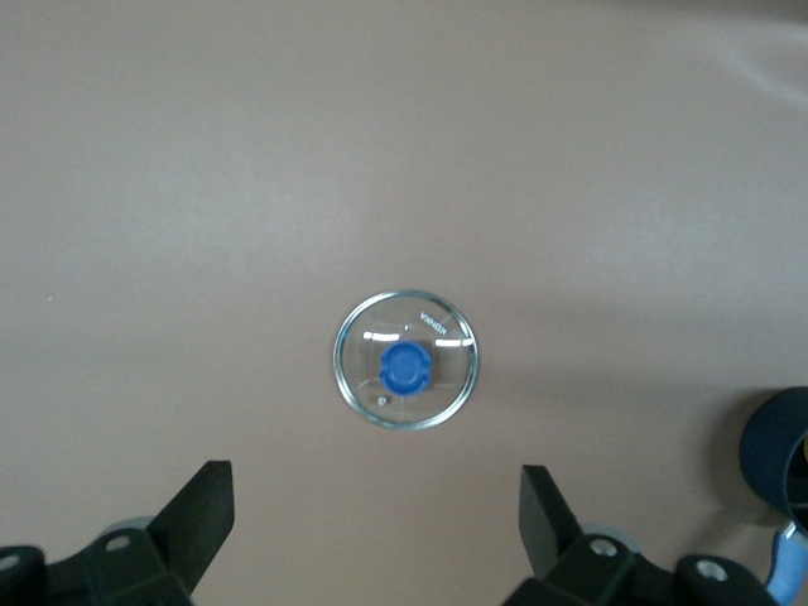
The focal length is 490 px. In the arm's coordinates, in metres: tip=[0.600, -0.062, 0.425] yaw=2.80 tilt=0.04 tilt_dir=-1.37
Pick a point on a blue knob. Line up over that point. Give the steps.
Blue knob: pixel (405, 371)
Where the gripper would land: (405, 344)
Offset right in the image ~ 0.001 m
Offset up in the image ~ -0.029 m
Image right, in the arm's axes = (cos(yaw), sin(yaw)) = (cos(2.80), sin(2.80)) = (-0.942, 0.335)
Image up, in the arm's axes = (-sin(yaw), cos(yaw)) = (-0.335, -0.942)
Move = offset right * image right + offset up * image up = 0.001 * (-0.942, 0.335) + (-0.029) * (-0.335, -0.942) = (0.009, 0.028) m
New position = tip + move = (0.600, -0.062) + (0.009, 0.028) = (0.609, -0.034) m
Length of the move = sqrt(0.009**2 + 0.028**2) = 0.029 m
Already lined up (within 0.02 m)? 0.029 >= 0.02, so no
